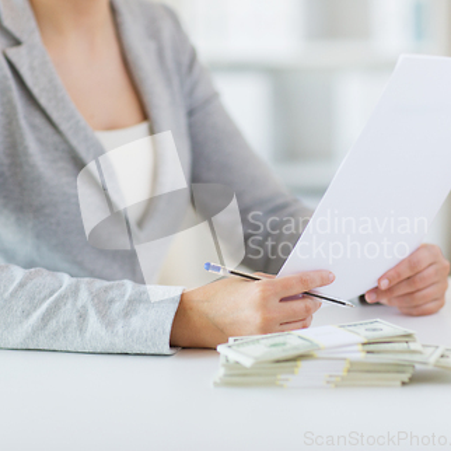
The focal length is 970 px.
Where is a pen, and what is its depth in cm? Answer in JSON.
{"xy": [258, 278], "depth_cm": 85.9}
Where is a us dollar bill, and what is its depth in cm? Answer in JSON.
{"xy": [311, 341], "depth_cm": 75.7}
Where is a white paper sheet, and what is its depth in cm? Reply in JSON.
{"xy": [402, 164], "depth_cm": 80.5}
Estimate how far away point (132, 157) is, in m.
1.15
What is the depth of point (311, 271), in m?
0.85
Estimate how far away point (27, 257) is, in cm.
110.0
